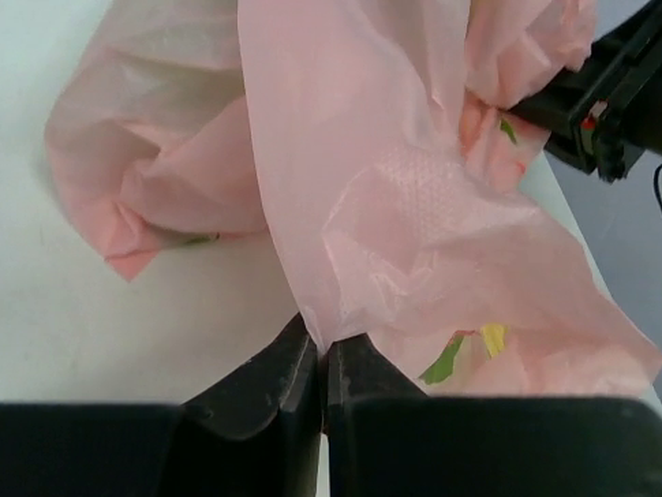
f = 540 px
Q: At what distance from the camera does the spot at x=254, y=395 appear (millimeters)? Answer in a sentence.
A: The camera sees the spot at x=254, y=395 at a depth of 83 mm.
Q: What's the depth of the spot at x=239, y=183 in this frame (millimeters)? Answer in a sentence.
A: From the viewpoint of this photo, the spot at x=239, y=183 is 218 mm away.
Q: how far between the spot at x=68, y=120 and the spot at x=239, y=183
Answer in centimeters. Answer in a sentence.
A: The segment joining the spot at x=68, y=120 and the spot at x=239, y=183 has a length of 6.9 cm.
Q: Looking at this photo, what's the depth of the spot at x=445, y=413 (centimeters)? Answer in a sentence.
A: Relative to the camera, the spot at x=445, y=413 sits at a depth of 3.3 cm.
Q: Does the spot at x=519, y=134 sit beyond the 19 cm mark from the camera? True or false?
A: True.
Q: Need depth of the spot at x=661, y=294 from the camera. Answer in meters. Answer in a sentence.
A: The camera is separated from the spot at x=661, y=294 by 0.552 m.
